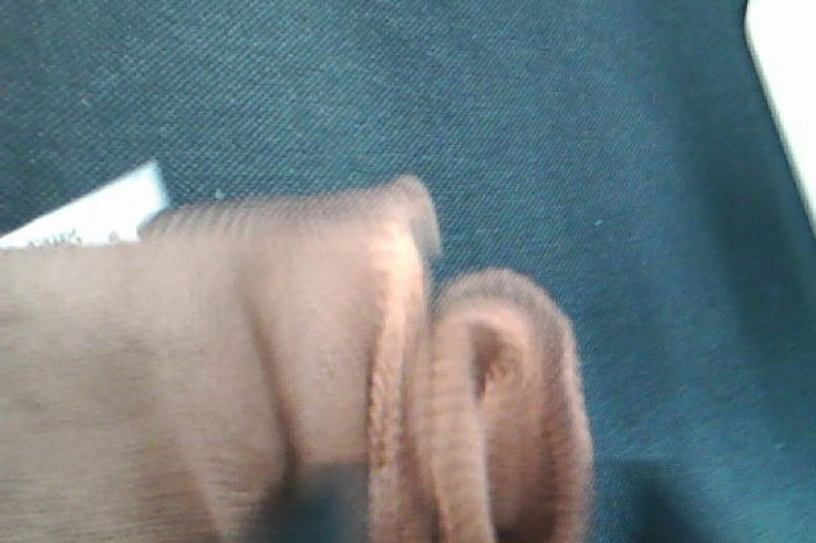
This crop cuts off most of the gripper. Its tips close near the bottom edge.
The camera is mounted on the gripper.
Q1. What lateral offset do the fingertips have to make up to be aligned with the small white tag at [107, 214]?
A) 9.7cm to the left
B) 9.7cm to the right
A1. A

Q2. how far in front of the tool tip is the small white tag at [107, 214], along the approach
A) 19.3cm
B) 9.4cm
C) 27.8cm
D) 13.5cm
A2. B

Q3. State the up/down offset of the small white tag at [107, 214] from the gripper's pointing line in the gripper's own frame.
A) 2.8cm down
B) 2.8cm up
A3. B

